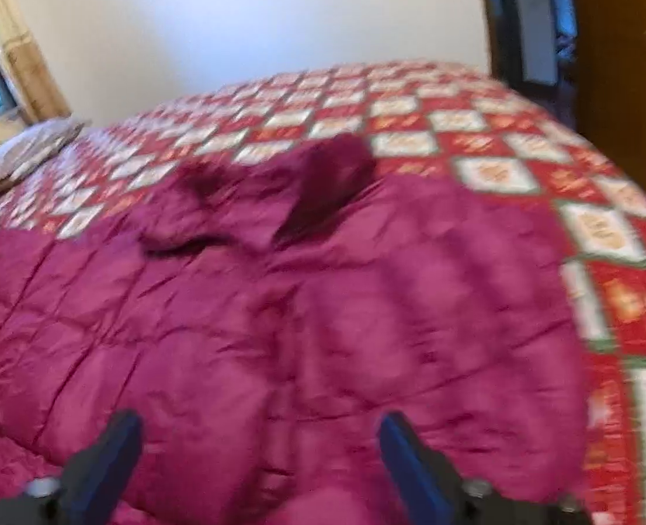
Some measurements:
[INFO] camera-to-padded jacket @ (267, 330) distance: 185 millimeters.
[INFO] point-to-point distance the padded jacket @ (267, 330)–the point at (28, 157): 1411 millimeters.
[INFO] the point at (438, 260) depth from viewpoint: 182 millimeters.
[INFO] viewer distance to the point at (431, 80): 710 millimeters.
